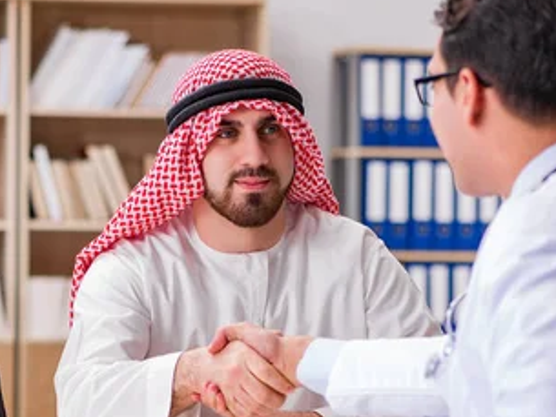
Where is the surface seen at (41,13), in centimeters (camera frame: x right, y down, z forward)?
(-98, -81, 596)

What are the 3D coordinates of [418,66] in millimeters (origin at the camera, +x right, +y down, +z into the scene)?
(587, -595, 6069)

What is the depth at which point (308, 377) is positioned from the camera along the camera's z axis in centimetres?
200

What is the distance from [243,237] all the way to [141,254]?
0.21 m

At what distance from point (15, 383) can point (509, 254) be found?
4548 mm

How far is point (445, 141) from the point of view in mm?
1691

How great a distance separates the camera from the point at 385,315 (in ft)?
9.50

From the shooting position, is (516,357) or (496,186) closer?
(516,357)

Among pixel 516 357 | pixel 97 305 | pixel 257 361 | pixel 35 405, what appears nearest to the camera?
pixel 516 357

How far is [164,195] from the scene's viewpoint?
285cm

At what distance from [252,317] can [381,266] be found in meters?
0.30

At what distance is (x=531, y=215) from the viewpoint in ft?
4.78

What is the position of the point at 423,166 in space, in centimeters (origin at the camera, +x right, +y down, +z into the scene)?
(61, -17, 603)

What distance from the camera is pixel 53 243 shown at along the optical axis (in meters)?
6.02

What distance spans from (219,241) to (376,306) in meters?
0.34

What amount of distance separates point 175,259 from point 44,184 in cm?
304

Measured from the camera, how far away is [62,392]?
2.52 m

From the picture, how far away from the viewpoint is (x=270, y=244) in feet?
9.60

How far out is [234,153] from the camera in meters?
2.84

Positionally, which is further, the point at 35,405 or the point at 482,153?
the point at 35,405

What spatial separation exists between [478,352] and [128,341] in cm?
125

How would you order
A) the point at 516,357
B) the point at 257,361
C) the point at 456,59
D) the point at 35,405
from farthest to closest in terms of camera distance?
the point at 35,405 > the point at 257,361 > the point at 456,59 > the point at 516,357

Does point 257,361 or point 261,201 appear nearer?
point 257,361
